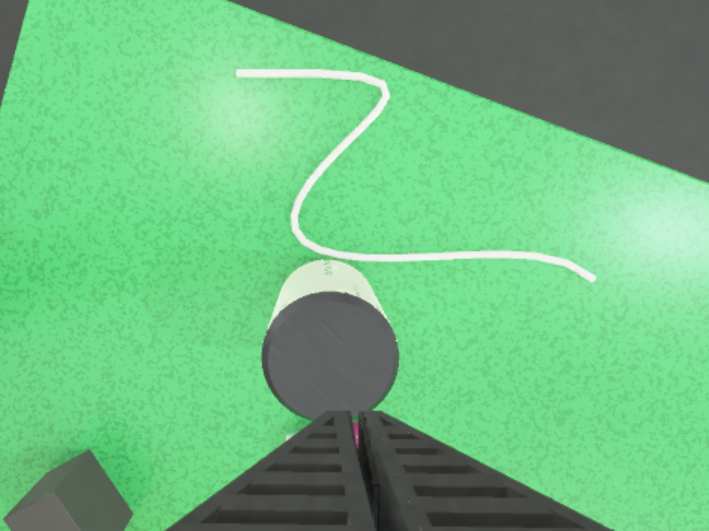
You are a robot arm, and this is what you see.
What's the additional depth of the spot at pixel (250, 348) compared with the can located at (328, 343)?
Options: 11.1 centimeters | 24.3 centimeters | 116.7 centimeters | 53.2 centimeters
11.1 centimeters
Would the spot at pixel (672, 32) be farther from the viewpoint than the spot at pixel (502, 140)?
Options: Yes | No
Yes
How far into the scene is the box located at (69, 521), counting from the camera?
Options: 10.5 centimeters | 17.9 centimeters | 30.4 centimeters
30.4 centimeters
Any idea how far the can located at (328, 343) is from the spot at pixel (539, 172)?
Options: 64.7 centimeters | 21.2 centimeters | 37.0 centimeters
21.2 centimeters
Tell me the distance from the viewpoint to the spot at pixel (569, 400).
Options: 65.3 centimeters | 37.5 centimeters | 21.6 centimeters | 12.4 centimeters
37.5 centimeters
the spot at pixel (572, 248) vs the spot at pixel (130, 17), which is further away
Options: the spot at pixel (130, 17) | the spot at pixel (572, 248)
the spot at pixel (572, 248)
